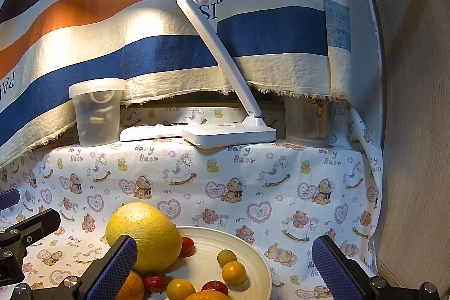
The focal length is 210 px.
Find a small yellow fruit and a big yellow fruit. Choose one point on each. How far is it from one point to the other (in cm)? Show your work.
Small yellow fruit: pixel (233, 273), depth ≈ 21.0 cm
Big yellow fruit: pixel (155, 234), depth ≈ 19.9 cm
Offset in the image plane ≈ 9.2 cm
Depth offset = 21.0 - 19.9 = 1.1 cm
Distance = √(offset in the image plane² + depth offset²) = √(9.2² + 1.1²) = 9.3 cm
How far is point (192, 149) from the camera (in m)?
0.28
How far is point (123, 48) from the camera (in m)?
0.29
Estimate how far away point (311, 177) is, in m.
0.28
